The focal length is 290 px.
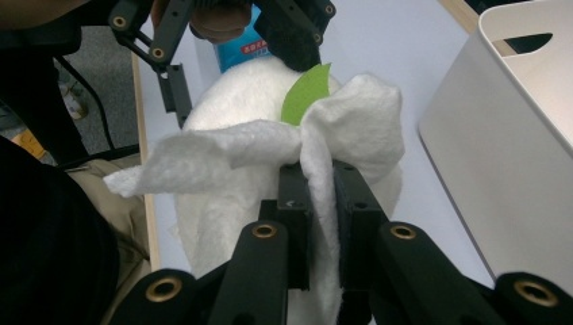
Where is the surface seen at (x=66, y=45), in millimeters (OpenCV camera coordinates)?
(-292, -158, 388)

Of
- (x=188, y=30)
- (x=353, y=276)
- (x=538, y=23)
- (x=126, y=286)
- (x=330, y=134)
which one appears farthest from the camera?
(x=188, y=30)

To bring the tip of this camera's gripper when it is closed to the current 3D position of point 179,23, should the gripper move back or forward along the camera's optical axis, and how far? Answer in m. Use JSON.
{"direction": "forward", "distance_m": 0.045}

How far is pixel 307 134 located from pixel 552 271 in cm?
24.6

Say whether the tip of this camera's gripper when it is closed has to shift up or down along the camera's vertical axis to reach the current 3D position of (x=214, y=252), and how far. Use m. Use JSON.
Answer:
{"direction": "down", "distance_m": 0.023}

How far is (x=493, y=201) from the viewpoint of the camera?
0.259m

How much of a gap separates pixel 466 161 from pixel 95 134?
131.6 centimetres

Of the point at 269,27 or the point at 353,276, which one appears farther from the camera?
the point at 269,27

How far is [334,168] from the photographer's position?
100 millimetres

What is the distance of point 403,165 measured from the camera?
0.341m

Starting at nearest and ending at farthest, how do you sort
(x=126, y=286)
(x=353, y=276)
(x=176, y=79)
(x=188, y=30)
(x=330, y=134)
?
(x=353, y=276) → (x=330, y=134) → (x=176, y=79) → (x=126, y=286) → (x=188, y=30)

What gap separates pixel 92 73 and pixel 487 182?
5.193 ft

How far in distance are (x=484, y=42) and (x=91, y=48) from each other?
5.552 ft

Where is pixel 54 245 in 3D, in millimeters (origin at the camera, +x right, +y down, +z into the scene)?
(-256, 91, 322)

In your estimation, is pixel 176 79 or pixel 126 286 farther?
pixel 126 286

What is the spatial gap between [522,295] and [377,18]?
1.681 ft

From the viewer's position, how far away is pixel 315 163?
0.095 meters

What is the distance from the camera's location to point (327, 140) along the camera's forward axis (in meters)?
0.107

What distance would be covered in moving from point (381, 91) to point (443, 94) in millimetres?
247

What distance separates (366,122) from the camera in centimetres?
10.1

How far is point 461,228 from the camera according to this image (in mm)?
307

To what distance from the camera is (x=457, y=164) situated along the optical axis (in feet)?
0.975

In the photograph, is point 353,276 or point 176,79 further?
point 176,79

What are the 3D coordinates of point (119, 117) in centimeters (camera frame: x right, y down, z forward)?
(-70.1, -19.6, 123.2)

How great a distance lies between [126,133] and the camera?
47.01 inches

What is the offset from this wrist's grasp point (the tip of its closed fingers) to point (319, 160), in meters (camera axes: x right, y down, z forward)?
(0.002, -0.009, -0.017)

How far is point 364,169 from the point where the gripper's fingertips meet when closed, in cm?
2.7
